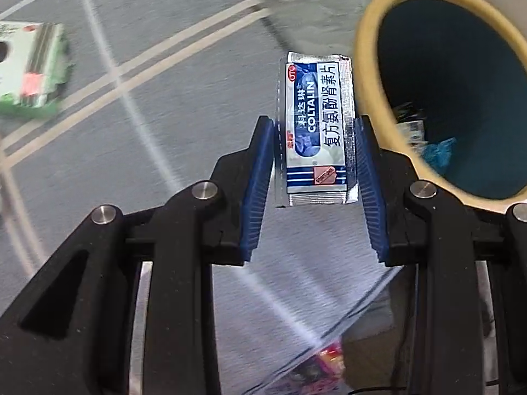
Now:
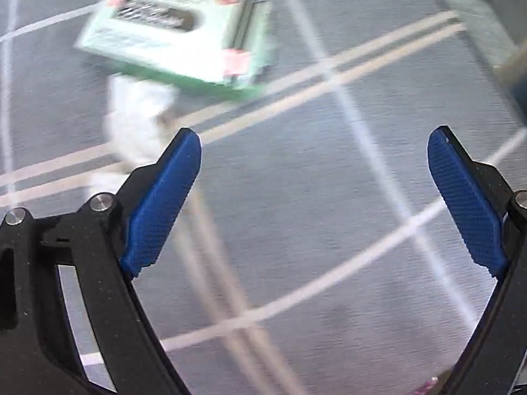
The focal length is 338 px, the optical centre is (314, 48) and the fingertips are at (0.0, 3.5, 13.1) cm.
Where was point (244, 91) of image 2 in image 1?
[43, 109]
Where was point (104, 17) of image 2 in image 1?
out of view
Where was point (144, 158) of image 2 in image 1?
out of view
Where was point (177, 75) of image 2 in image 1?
out of view
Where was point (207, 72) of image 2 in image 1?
[14, 96]
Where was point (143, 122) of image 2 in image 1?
out of view
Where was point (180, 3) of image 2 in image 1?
out of view
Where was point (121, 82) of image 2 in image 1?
out of view
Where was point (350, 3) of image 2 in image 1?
[144, 8]
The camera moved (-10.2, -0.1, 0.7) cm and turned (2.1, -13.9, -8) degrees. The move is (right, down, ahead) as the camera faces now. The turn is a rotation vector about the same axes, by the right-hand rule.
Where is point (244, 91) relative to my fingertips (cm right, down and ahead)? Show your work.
Match in image 1: (43, 109)
Lens distortion: too large to triangulate
Depth by eye ~ 20.6 cm
Right of the camera ~ -4.4 cm
Down from the camera ~ 2.7 cm
From the fingertips = (right, down, depth) - fingertips = (-4.4, 2.7, 20.6) - (0.0, 3.5, 13.1) = (-4.4, -0.8, 7.5) cm
If I closed now, would that point be between the fingertips? no
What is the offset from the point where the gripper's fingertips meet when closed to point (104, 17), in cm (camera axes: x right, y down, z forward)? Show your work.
Match in image 1: out of view, so can't triangulate
Depth by eye ~ 20.5 cm
Right of the camera ~ -14.9 cm
Down from the camera ~ -2.1 cm
From the fingertips = (right, down, depth) - fingertips = (-14.9, -2.1, 20.5) - (0.0, 3.5, 13.1) = (-14.9, -5.6, 7.4) cm
If I closed now, would that point be between the fingertips? no
